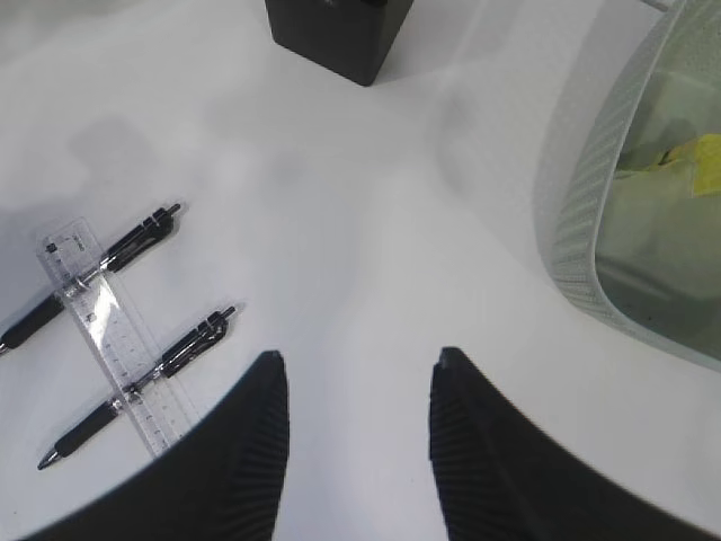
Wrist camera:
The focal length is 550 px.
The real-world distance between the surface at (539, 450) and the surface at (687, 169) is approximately 0.353 metres.
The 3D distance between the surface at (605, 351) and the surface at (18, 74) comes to 0.420 metres.
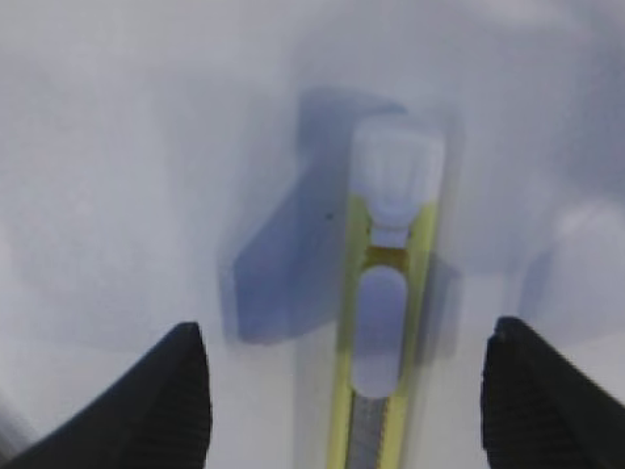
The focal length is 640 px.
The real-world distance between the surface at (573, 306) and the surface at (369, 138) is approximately 0.054 metres.
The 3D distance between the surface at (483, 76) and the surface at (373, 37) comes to 0.019 metres.
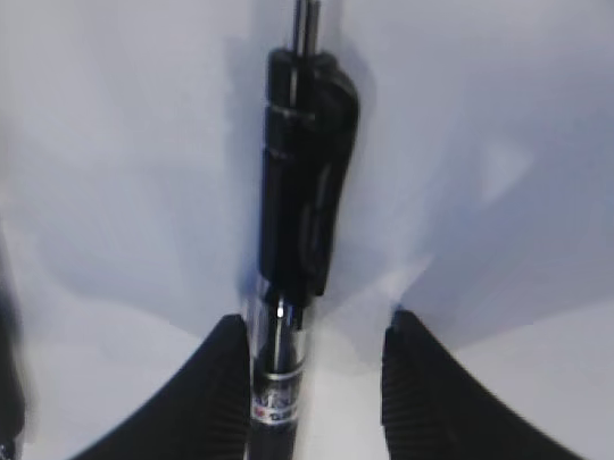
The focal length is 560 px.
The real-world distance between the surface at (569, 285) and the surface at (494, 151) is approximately 0.033 metres.
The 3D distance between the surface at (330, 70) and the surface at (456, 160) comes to 0.028 metres.
